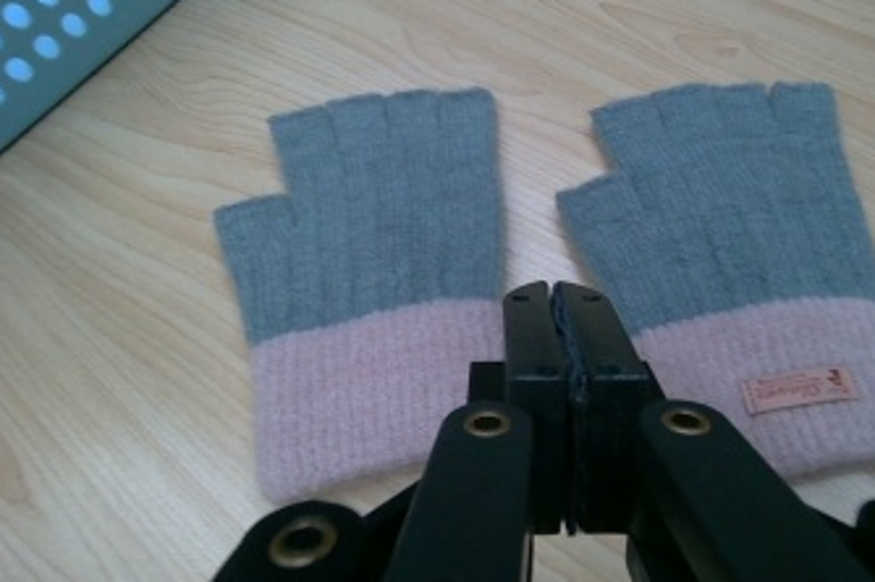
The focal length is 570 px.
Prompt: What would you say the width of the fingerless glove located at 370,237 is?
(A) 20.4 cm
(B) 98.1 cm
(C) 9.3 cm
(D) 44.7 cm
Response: (C)

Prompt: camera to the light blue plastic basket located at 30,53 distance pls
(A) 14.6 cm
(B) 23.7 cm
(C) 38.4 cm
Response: (B)

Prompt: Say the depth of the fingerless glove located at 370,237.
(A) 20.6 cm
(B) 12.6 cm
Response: (A)

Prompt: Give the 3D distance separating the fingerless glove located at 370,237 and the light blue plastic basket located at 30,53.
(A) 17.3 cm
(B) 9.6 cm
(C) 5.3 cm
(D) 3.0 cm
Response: (A)

